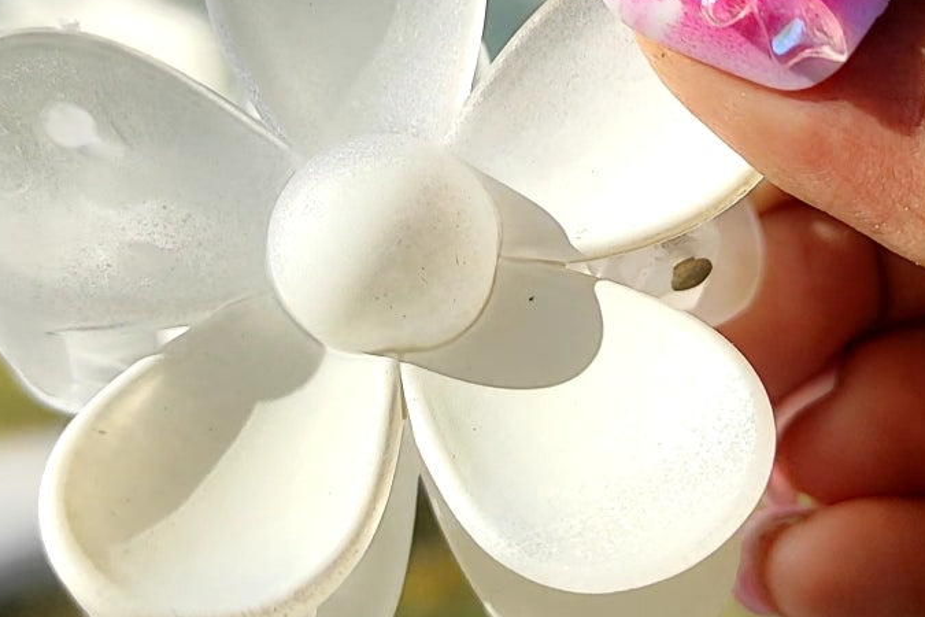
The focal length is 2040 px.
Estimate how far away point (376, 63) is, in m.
0.17
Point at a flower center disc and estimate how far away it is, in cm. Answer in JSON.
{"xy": [383, 244], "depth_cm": 14.9}
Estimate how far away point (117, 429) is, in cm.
15.7
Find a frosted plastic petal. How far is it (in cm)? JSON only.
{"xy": [85, 199], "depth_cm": 16.0}
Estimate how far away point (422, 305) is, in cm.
15.1
